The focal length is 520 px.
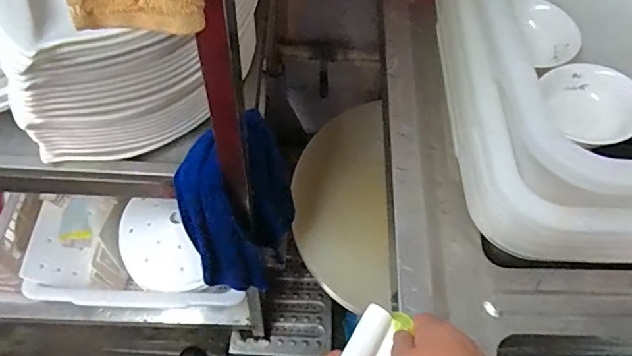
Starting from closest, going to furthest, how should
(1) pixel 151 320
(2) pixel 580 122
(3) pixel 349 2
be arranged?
1. (2) pixel 580 122
2. (3) pixel 349 2
3. (1) pixel 151 320

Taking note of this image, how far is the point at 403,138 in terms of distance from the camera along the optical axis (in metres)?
0.563

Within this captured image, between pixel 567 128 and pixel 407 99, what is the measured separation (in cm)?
18.0

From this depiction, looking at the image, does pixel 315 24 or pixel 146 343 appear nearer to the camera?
pixel 315 24

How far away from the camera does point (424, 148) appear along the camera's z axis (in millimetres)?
563

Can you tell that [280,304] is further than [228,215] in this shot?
Yes

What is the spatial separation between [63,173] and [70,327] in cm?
73.8

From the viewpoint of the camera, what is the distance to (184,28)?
29.3 centimetres

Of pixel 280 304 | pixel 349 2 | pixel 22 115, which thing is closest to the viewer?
pixel 22 115

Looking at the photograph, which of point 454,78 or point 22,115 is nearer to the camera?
point 22,115

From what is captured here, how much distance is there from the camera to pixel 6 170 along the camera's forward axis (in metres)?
0.561

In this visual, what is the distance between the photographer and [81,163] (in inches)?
22.05

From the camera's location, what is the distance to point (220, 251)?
694mm

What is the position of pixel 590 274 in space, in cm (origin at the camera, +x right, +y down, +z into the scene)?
(26.8, 9.4, 50.8)

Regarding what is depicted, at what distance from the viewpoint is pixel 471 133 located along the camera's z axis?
0.504 meters

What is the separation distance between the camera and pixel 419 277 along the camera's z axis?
492 mm

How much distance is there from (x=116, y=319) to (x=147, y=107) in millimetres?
779

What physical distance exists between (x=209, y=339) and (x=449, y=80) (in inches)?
34.86

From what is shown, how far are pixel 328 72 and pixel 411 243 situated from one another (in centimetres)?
68.7

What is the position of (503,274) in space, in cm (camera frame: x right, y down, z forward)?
(18.4, 9.5, 51.1)

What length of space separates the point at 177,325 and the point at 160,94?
0.781 m

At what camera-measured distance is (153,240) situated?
3.042ft

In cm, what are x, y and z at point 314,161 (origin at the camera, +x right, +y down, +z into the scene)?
(-0.3, -2.8, 90.8)
